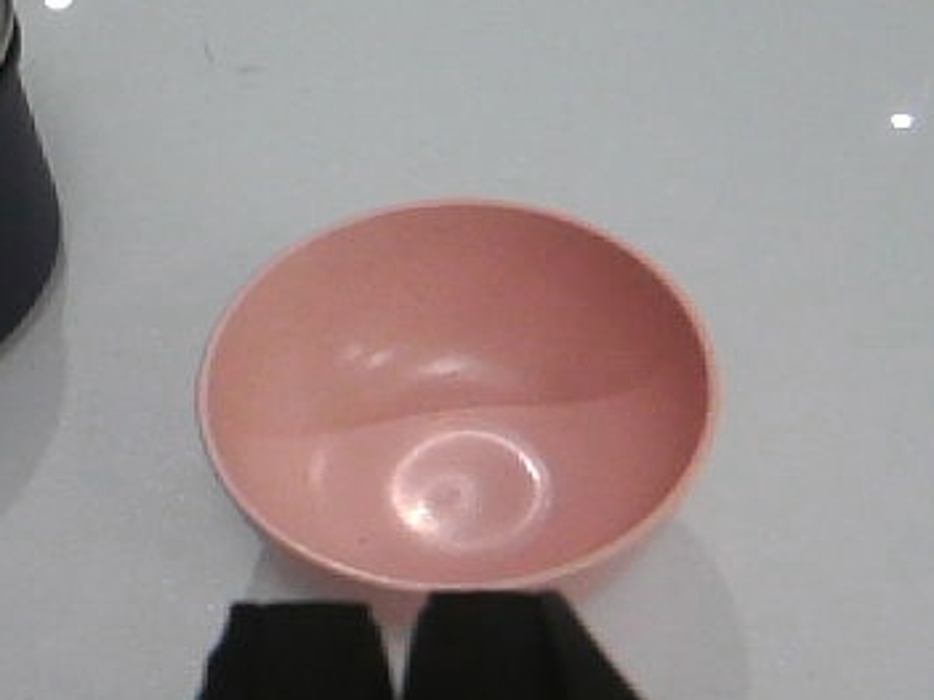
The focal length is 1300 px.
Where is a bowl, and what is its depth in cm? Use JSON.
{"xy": [461, 395], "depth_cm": 40.7}
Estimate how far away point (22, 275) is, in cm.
43.7
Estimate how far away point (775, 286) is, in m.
0.442
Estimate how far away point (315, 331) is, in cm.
39.4
